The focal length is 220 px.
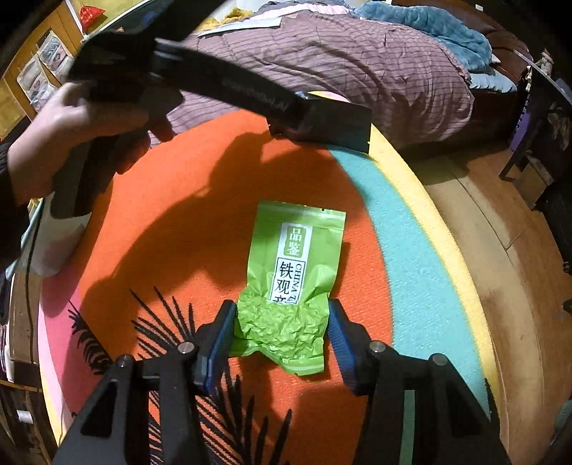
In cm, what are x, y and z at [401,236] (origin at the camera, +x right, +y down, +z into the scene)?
(9.7, -1.0, 15.8)

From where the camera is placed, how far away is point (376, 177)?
186 mm

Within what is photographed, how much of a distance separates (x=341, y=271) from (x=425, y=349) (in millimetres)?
87

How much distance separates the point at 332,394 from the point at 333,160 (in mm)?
201

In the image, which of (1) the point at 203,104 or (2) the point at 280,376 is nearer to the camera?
(2) the point at 280,376

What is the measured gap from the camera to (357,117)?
6.35 inches

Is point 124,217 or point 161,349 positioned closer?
point 161,349

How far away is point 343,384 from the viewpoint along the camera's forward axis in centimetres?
12.1

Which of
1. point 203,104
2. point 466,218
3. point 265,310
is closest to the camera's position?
point 265,310

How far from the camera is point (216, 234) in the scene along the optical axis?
7.37 inches

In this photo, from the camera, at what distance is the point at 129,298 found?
17.7 cm

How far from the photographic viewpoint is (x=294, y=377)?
0.422 feet

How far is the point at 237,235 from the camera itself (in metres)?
0.182

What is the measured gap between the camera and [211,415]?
0.123 meters

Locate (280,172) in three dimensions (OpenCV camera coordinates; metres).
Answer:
(0.001, -0.075, 0.205)

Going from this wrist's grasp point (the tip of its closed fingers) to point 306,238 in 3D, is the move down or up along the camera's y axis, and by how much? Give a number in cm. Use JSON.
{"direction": "up", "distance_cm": 4.3}

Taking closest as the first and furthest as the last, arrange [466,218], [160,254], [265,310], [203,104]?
[265,310], [160,254], [203,104], [466,218]

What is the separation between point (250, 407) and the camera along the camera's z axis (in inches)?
4.83

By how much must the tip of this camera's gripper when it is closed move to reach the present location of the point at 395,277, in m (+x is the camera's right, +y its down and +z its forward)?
(0.084, -0.016, 0.016)

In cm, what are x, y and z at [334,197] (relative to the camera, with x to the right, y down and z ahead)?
(4.7, -4.5, 18.3)

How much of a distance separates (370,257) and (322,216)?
0.205 feet

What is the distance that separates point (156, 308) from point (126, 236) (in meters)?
0.107

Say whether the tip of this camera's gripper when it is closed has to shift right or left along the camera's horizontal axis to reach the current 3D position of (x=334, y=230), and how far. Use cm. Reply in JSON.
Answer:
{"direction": "right", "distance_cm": 2.9}

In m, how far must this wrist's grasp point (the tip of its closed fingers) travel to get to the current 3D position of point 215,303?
0.060

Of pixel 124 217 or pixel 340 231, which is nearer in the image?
pixel 340 231

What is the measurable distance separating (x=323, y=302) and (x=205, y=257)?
0.358ft

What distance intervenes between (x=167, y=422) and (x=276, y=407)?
0.338ft
